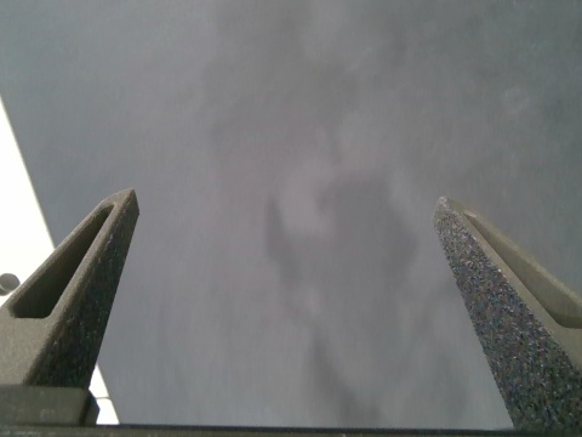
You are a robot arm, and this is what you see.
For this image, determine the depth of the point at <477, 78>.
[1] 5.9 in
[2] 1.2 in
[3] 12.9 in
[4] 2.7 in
[3] 12.9 in
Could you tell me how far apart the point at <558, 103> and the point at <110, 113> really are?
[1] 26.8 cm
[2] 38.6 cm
[2] 38.6 cm
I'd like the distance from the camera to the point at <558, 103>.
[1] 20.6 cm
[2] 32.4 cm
[2] 32.4 cm
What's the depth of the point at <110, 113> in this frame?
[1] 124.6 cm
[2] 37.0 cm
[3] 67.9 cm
[2] 37.0 cm
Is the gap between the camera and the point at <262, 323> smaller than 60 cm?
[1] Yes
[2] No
[1] Yes
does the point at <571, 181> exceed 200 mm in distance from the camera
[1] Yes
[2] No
[1] Yes
